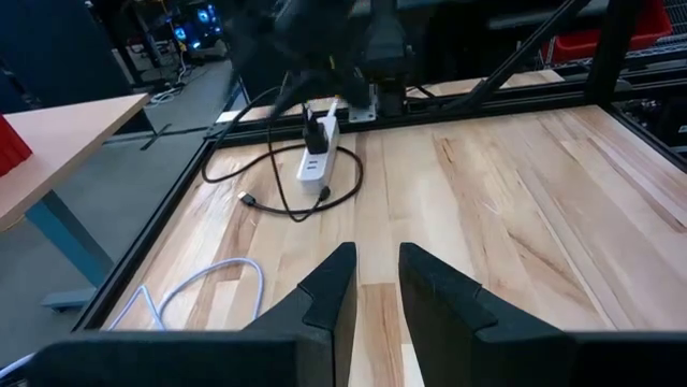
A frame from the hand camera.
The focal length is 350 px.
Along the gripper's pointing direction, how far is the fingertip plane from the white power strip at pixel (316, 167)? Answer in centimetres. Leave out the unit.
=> 42.0
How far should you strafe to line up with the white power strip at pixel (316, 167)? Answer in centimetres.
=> 5.8 to the left
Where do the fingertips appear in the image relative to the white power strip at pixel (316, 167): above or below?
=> below
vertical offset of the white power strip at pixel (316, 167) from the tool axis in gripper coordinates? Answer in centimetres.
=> 8.4 down
